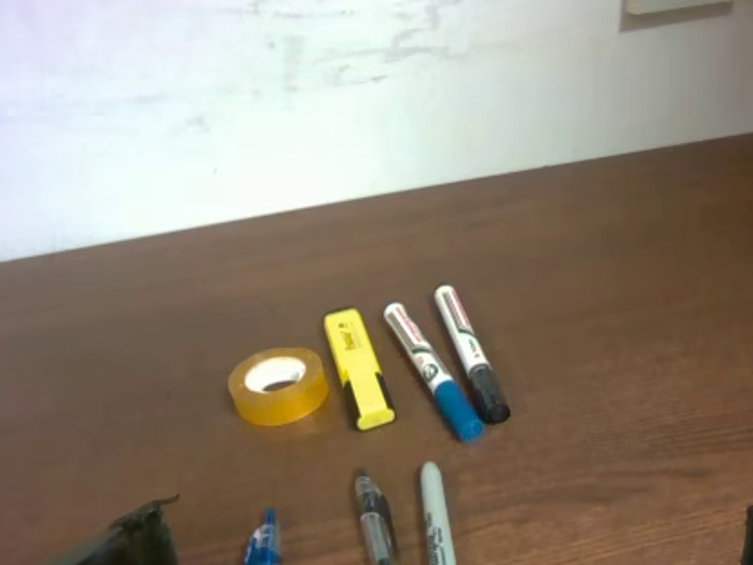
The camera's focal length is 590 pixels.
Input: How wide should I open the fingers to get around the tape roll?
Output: about 54 mm
